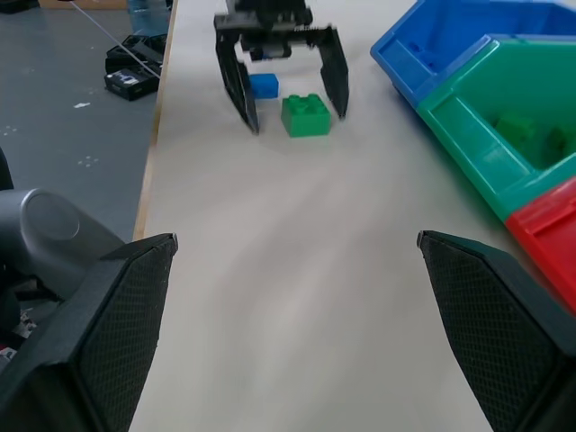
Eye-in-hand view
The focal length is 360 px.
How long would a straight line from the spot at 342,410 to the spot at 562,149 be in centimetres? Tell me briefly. approx 25.5 cm
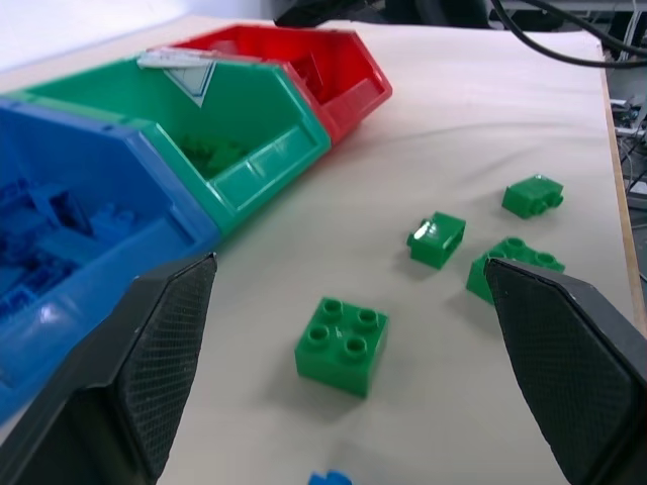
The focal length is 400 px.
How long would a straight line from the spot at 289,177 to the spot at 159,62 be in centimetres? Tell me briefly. approx 14.7 cm
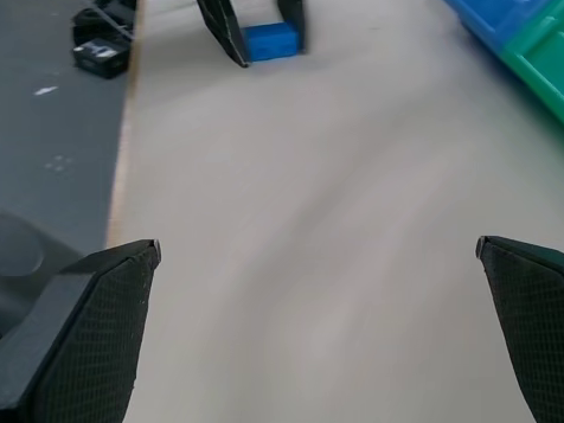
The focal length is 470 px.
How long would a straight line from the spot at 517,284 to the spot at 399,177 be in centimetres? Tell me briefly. approx 13.3 cm
